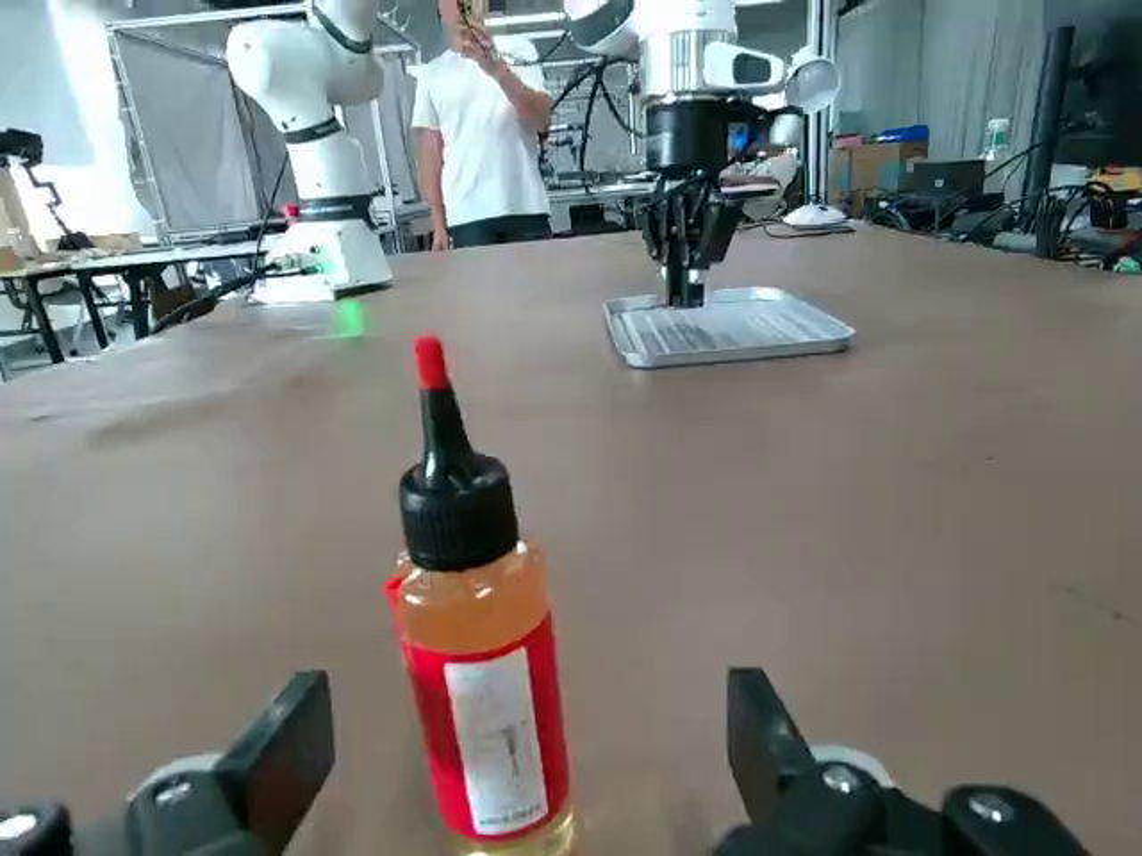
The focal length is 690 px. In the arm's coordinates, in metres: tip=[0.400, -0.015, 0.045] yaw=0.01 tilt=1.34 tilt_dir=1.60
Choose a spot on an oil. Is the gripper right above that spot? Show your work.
Oil: at (477, 673)
Going straight down, the gripper lands at: (535, 673)
Gap right in the picture ≈ -0.009 m
Gap up in the picture ≈ -0.017 m
Picture right, in the arm's axes = (cos(yaw), sin(yaw)) = (cos(0.01), sin(0.01)) = (1.000, 0.010)
Picture up, in the arm's axes = (-sin(yaw), cos(yaw)) = (-0.010, 1.000)
Move = gap right × picture right + gap up × picture up = -0.009 × (1.000, 0.010) + (-0.017) × (-0.010, 1.000) = (-0.009, -0.017) m
New position = tip + move = (0.400, -0.015) + (-0.009, -0.017) = (0.391, -0.032) m
Length of the move = √((-0.009)² + (-0.017)²) = 0.019 m
Lined up (within 0.02 m)? 0.019 < 0.02, so yes
